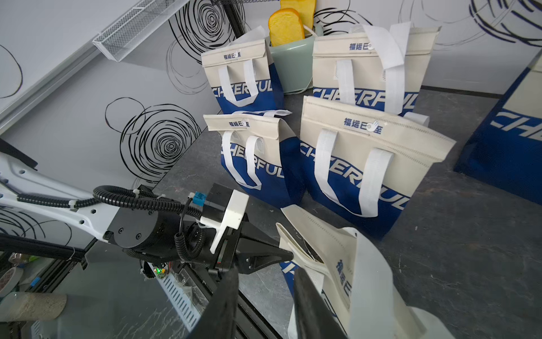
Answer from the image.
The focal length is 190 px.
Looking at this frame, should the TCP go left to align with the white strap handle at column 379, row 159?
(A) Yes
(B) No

B

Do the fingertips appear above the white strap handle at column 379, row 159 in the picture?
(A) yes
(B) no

B

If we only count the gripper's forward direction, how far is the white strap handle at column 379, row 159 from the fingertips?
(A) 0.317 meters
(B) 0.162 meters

B

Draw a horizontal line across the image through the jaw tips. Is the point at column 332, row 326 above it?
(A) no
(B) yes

A

